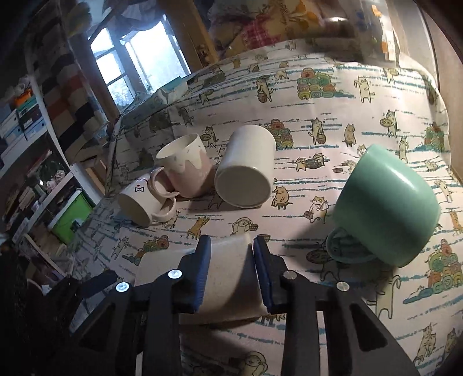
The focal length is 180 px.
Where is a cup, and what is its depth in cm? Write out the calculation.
Location: (243, 180)
Edges: (223, 158), (273, 174)
Apparent size = √((273 - 223)² + (174 - 158)²) = 52 px
True size ≈ 6.8 cm
Depth = focal length × true size / apparent size = 180 × 6.8 / 52 = 23.5 cm
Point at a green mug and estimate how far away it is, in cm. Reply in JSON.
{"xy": [370, 208], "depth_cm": 10.4}
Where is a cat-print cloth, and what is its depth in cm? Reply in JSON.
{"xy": [323, 108], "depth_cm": 26.8}
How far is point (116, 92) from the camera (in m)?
1.013
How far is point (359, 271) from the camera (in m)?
0.127
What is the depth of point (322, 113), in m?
0.274
